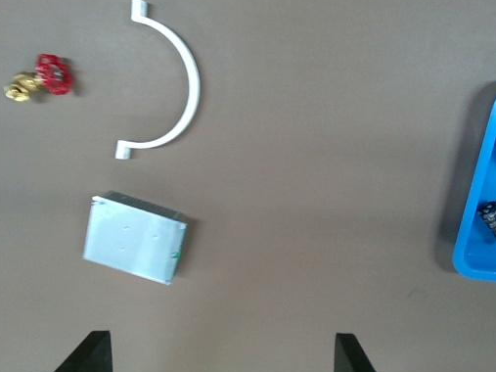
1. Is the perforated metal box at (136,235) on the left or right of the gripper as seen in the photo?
Left.
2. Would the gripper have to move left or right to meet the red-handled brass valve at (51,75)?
Left.
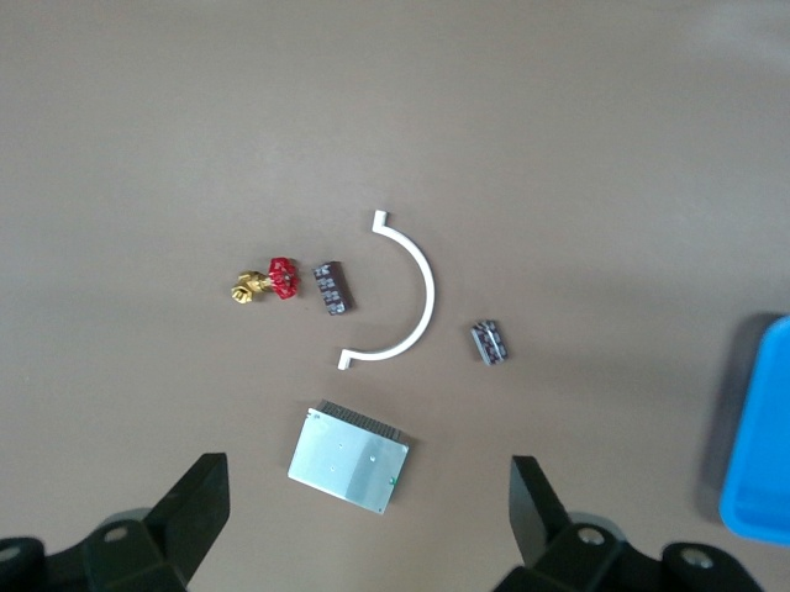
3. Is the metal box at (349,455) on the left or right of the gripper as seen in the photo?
Left.
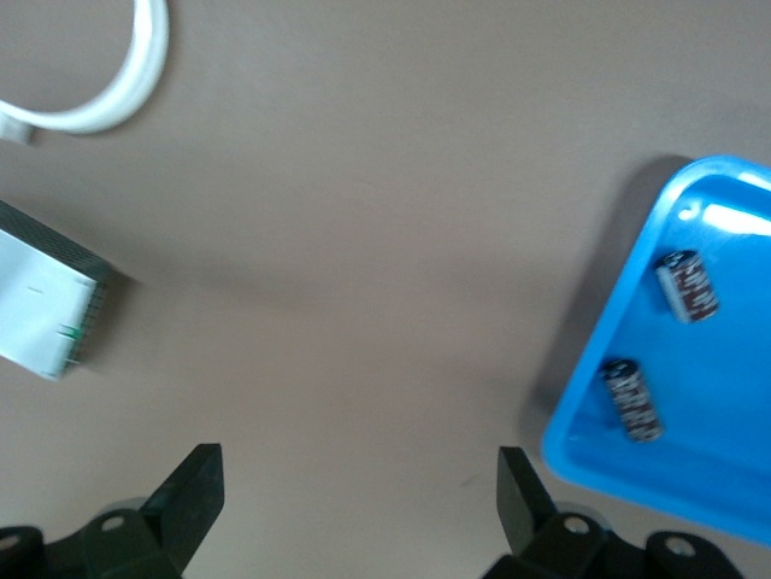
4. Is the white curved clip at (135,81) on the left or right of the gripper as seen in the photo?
Left.
